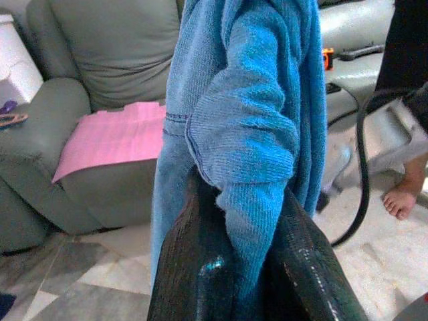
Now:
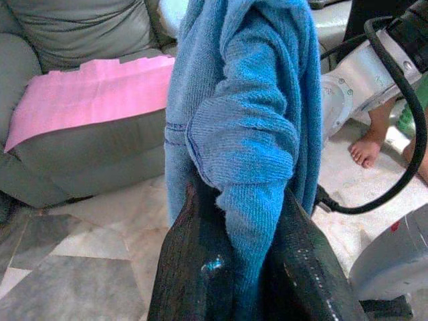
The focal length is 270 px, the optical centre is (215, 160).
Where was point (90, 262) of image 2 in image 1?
[114, 294]
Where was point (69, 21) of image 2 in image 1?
[118, 69]
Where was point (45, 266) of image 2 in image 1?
[72, 293]
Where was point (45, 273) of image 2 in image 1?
[71, 301]
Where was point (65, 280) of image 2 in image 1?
[88, 310]
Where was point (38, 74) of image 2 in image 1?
[88, 113]
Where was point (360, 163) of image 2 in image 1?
[393, 214]
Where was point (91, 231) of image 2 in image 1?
[118, 261]
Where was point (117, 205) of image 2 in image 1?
[144, 238]
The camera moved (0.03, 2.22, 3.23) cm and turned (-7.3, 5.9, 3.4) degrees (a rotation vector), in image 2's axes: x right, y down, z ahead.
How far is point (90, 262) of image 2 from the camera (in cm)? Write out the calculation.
Same point in image 1: (114, 294)
Lens distortion: small
Without the rotation = (114, 294) rotated by (7.3, -5.9, -3.4) degrees = (95, 264)
Parallax in x = 95 - 90 = 5 px, too small to triangulate
Depth ≈ 93.4 cm
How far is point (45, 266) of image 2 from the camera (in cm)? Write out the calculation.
Same point in image 1: (72, 293)
Lens distortion: small
Without the rotation = (72, 293) rotated by (7.3, -5.9, -3.4) degrees = (51, 268)
Parallax in x = 51 - 45 = 6 px, too small to triangulate
Depth ≈ 93.7 cm
